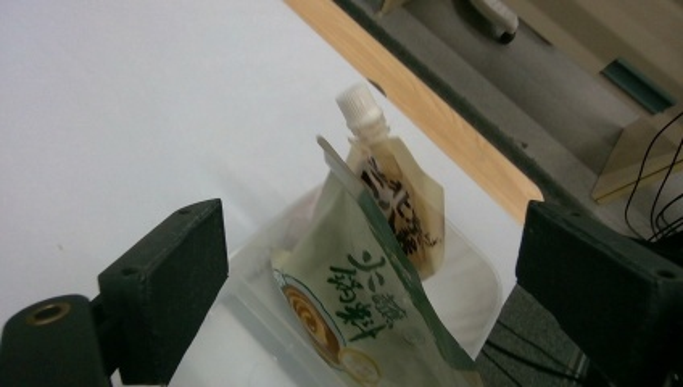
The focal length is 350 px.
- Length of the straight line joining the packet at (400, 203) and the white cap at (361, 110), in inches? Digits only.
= 2.3
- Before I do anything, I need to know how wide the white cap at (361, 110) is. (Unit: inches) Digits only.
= 0.7
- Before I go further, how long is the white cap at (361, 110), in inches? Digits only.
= 1.1
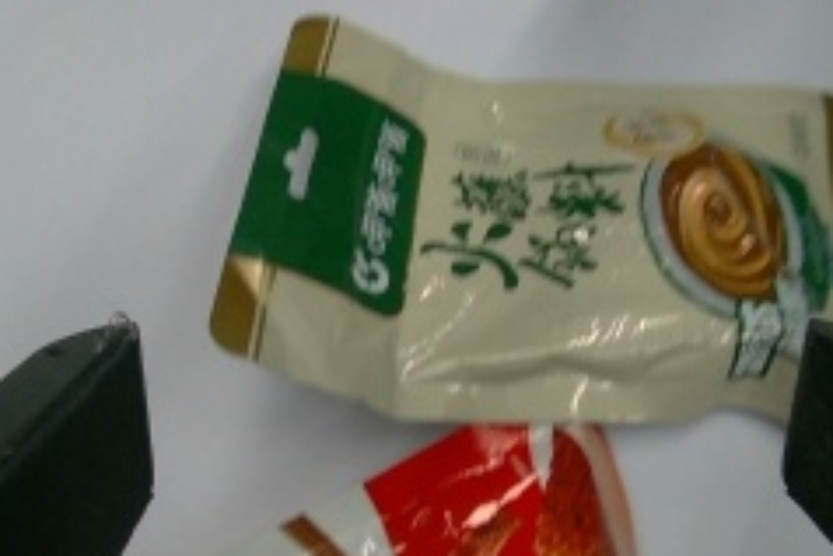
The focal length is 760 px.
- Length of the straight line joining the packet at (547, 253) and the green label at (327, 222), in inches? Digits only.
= 2.4
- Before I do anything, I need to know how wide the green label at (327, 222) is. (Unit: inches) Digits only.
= 1.9
